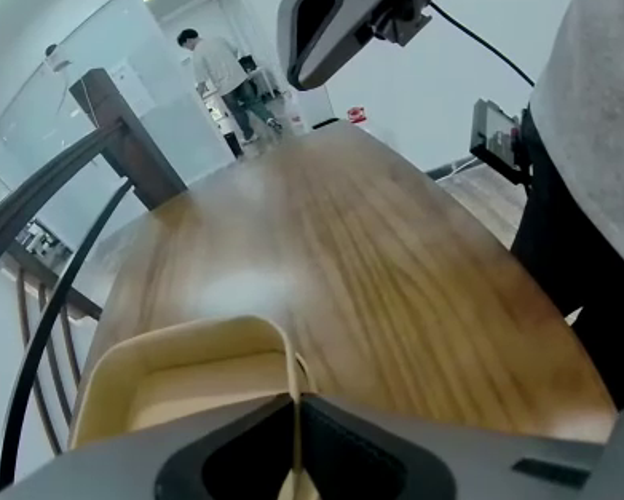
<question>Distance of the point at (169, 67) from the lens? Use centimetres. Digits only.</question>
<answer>227.7</answer>
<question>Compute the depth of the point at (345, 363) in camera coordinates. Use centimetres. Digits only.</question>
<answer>20.2</answer>
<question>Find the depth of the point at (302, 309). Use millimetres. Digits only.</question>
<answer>258</answer>
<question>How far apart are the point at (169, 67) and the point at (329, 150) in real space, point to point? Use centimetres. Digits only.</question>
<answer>316.8</answer>
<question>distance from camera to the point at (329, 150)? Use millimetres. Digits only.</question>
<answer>507</answer>
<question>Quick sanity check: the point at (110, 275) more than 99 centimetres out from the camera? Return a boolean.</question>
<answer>True</answer>
